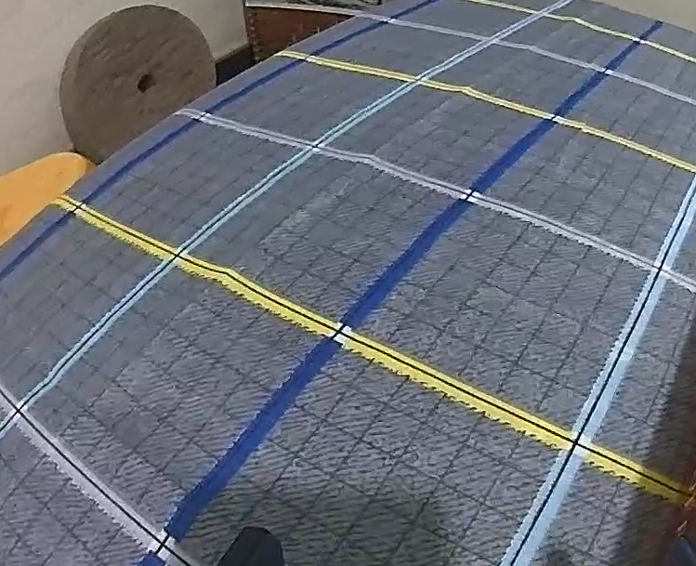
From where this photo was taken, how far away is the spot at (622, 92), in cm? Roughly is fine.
37 centimetres
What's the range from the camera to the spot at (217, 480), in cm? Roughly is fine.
19 centimetres
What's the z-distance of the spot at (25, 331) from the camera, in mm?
260 millimetres
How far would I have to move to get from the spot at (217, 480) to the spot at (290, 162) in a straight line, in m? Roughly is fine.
0.20 metres
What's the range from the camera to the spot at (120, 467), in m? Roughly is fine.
0.20 metres
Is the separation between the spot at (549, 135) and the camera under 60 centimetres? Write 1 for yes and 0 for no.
1
